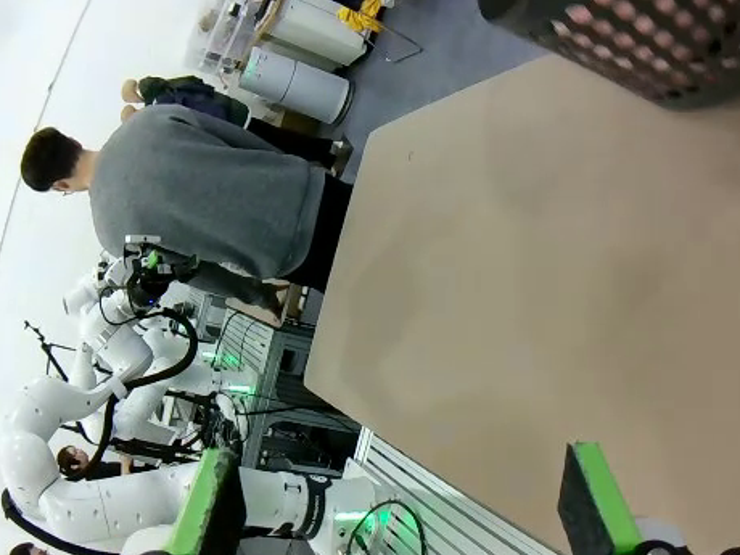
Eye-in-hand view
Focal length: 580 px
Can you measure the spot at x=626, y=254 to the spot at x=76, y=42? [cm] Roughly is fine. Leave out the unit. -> 439
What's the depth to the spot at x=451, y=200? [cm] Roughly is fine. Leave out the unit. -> 90
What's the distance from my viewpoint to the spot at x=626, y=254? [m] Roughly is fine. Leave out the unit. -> 0.55
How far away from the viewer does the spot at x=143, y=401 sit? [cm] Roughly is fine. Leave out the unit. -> 202
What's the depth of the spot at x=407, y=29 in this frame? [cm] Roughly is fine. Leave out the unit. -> 378
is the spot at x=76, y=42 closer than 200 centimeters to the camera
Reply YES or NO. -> NO
